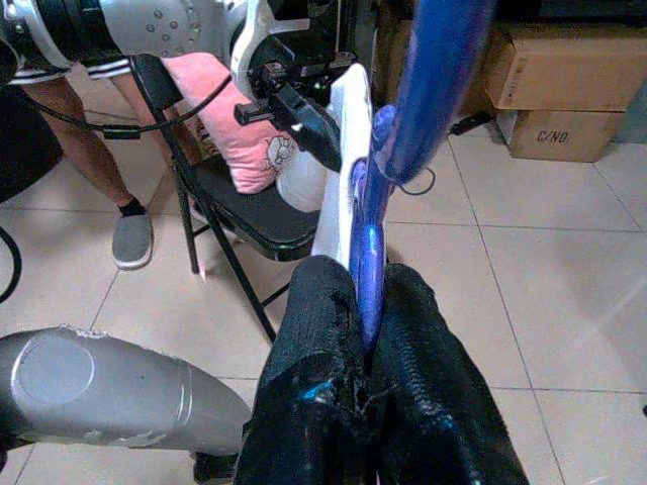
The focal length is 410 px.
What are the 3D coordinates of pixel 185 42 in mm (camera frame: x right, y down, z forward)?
(-103, -151, 311)

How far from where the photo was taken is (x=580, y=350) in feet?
3.208

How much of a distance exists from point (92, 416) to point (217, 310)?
2.426 ft

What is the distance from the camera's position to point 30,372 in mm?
306

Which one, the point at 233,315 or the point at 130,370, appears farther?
the point at 233,315

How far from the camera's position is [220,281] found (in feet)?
3.720

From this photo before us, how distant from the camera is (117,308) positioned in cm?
107.4

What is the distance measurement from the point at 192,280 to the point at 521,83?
1.199 metres

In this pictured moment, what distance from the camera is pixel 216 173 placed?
0.917 metres

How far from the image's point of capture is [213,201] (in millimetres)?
867

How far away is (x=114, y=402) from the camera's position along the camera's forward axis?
35.2 cm

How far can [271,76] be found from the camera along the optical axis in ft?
0.892

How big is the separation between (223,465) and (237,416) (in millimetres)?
68

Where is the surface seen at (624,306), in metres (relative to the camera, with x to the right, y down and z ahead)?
(0.794, 0.178, 1.042)

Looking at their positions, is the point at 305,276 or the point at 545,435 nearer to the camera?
the point at 305,276

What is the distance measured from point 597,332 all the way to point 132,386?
3.536ft

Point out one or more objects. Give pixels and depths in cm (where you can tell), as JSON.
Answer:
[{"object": "pink cushion", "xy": [228, 110]}, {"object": "folding chair", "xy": [243, 217], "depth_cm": 83.8}]

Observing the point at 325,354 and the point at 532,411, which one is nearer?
the point at 325,354
